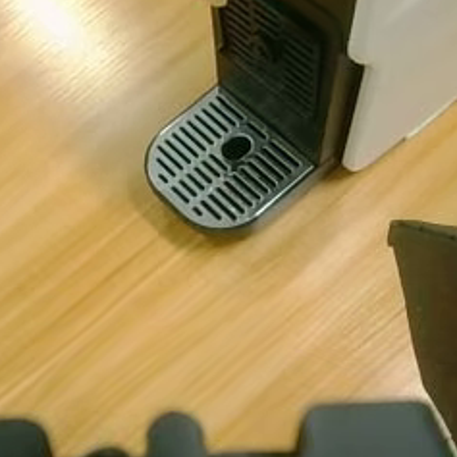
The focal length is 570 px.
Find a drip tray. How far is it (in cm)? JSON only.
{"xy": [222, 168], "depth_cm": 33.0}
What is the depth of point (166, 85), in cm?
38.8
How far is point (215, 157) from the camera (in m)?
0.33
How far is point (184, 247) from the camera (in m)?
0.34
